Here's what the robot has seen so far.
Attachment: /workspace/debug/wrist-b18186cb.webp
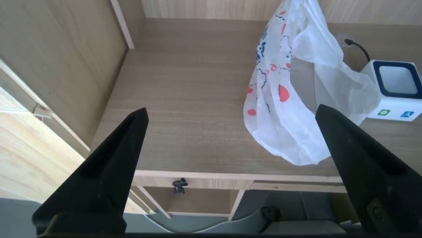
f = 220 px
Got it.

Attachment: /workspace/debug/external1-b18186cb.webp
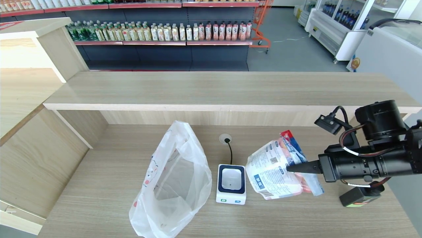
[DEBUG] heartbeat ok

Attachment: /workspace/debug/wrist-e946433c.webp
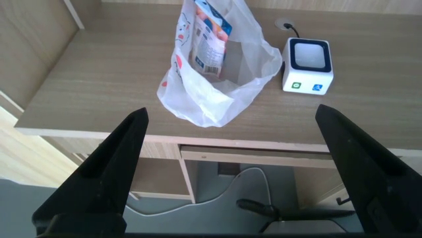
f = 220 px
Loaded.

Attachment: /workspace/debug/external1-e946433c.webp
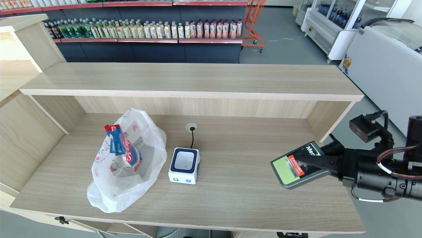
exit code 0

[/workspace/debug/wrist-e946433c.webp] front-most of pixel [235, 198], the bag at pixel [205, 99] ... the bag at pixel [205, 99]
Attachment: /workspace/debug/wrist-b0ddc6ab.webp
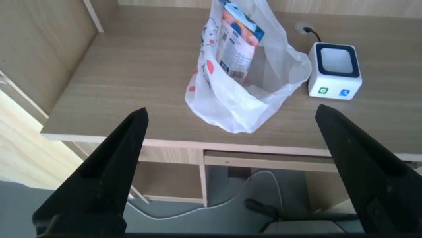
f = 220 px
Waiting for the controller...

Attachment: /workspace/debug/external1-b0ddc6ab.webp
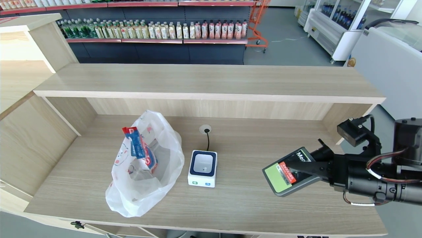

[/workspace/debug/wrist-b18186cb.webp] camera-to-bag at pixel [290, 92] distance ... 314 mm
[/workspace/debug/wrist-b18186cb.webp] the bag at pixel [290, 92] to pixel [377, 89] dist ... 186 mm
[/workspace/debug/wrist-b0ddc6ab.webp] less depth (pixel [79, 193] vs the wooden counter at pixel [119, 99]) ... pixel [79, 193]
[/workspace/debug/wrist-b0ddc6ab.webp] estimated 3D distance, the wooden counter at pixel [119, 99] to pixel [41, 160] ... 390 mm
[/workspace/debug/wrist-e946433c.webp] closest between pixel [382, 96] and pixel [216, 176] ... pixel [382, 96]
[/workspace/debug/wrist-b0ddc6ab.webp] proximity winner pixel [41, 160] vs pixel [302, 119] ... pixel [302, 119]
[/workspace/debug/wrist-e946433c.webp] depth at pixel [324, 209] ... 853 mm
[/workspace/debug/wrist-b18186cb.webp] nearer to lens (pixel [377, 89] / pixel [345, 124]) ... pixel [345, 124]
